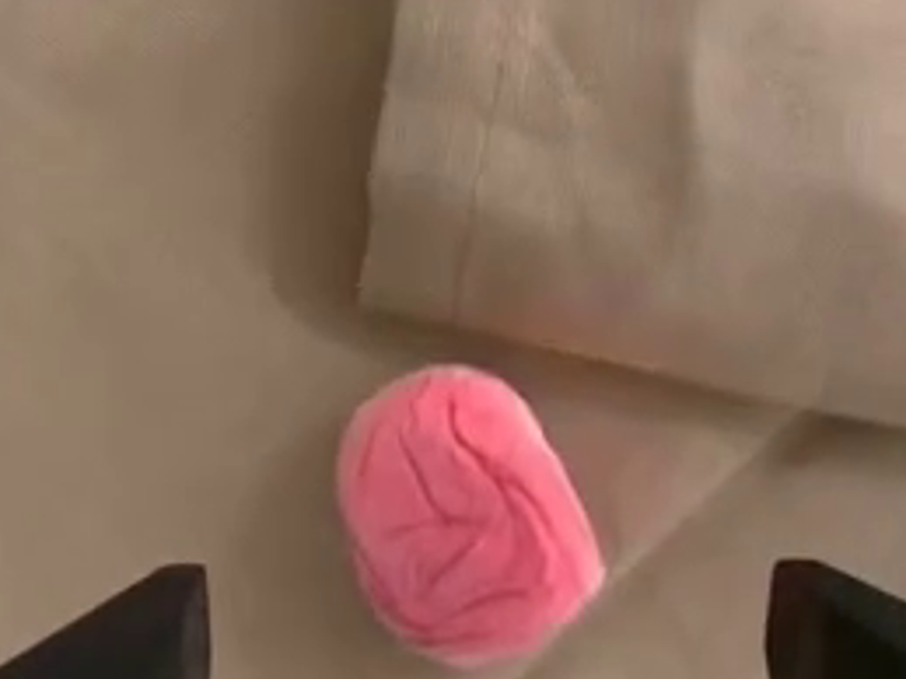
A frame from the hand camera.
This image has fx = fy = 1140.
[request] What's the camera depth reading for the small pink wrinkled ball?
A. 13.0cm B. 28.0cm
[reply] A.
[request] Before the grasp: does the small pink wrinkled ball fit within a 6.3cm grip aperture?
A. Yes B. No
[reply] A.
